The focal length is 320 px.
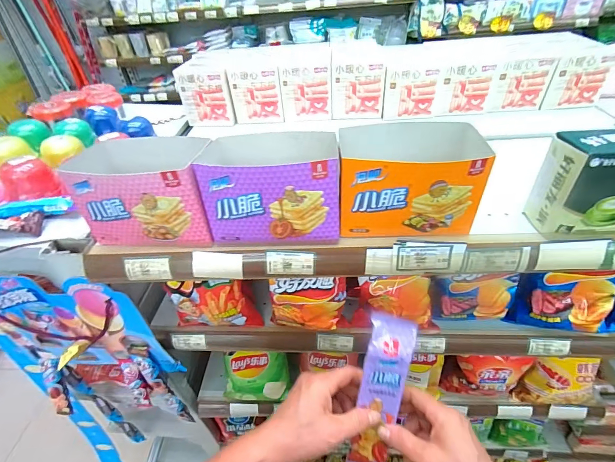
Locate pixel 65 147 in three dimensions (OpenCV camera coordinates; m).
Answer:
(-0.426, -0.146, 0.554)

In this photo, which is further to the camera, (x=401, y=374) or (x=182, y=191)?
(x=182, y=191)

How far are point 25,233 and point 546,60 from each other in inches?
36.84

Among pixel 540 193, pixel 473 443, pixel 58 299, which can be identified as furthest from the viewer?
pixel 58 299

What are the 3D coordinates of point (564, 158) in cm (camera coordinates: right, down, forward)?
(27.8, -7.8, 34.2)

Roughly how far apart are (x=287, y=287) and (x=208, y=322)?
0.550 feet

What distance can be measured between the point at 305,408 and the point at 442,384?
52.1 cm

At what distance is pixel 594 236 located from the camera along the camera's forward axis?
369mm

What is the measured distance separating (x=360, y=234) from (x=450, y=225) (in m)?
0.107

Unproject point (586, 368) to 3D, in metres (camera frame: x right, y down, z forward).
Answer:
(0.539, 0.266, 0.610)

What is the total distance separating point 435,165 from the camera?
32.5 centimetres

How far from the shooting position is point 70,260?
0.426 meters

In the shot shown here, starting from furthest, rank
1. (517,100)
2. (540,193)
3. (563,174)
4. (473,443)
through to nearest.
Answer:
(517,100), (540,193), (563,174), (473,443)

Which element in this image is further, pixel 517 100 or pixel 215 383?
pixel 215 383

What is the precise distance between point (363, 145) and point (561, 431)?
105.9 centimetres

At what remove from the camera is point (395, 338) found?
0.998 feet

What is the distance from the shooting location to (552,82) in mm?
634

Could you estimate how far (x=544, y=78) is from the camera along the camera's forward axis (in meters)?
0.631

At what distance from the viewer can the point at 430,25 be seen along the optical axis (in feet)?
5.120

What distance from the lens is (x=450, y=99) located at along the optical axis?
66.3 centimetres

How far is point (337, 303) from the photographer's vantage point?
18.26 inches

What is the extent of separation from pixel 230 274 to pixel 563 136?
419 millimetres

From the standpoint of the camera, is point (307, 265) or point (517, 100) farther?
point (517, 100)
